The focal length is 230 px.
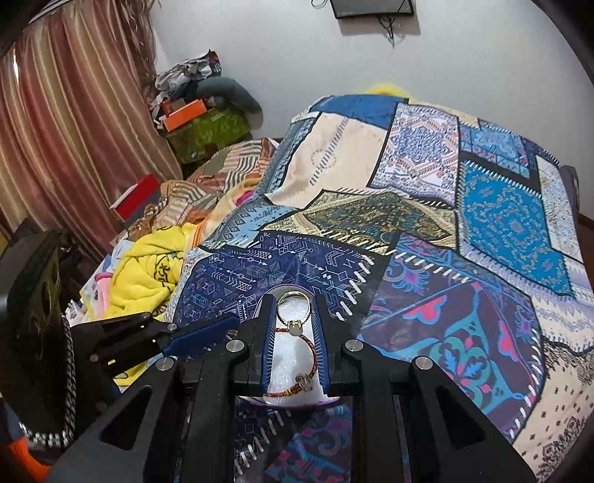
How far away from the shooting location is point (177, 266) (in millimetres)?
413

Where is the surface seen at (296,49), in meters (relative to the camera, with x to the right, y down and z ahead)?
(0.042, -1.143, 0.972)

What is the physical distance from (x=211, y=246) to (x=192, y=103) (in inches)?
49.07

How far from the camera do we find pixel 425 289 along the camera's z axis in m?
0.17

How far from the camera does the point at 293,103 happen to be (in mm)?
1293

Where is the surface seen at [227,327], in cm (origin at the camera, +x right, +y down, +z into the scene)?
(-4.4, 5.7, 14.8)

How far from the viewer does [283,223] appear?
309mm

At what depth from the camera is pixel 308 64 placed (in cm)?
103.1

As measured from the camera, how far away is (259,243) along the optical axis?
0.26 m

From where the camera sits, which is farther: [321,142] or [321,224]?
[321,142]

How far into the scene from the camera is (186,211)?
0.71 metres

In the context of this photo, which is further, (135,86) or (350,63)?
(135,86)

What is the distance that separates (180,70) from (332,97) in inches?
49.96

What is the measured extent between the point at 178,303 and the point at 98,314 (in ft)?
1.38

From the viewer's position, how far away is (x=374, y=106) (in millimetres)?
477

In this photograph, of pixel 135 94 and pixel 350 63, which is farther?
pixel 135 94

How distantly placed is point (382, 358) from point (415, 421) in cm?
2.8
